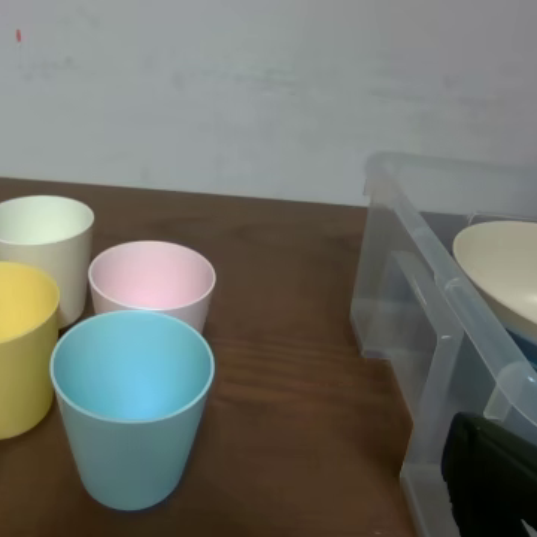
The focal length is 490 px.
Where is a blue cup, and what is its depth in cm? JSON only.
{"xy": [132, 360], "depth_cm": 27.3}
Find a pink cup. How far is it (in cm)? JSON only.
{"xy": [148, 275], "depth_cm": 33.5}
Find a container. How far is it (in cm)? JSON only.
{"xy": [443, 188], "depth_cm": 37.2}
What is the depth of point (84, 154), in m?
0.59
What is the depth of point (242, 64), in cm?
53.4
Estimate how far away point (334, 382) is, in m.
0.35
